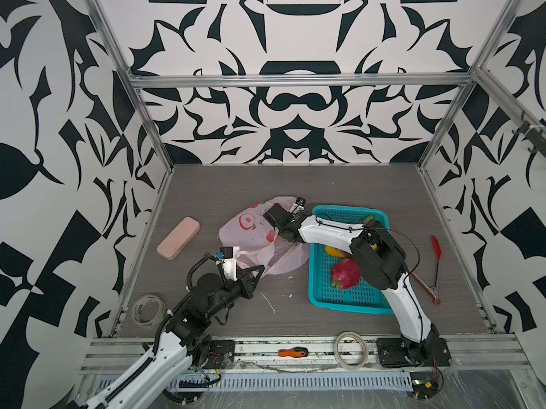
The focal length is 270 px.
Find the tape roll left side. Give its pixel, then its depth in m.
(141, 300), 0.814 m
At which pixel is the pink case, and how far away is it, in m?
(187, 228), 0.991 m
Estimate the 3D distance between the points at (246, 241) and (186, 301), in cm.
28.2
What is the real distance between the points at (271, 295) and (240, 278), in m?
0.216
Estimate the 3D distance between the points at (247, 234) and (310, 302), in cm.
30.3
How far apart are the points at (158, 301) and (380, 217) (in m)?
0.767
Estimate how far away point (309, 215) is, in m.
0.729
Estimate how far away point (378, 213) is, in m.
0.952
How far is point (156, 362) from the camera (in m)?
0.535
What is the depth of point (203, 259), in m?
0.590
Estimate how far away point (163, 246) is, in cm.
94.4
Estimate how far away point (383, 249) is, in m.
0.599
